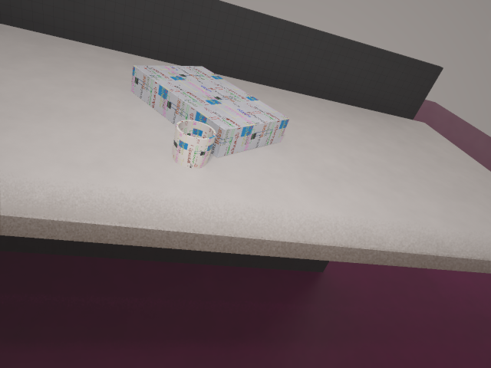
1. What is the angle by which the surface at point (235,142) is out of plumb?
0°
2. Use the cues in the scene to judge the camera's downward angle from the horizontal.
32°
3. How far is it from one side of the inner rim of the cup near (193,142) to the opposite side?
49 mm
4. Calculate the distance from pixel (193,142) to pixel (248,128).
115 mm
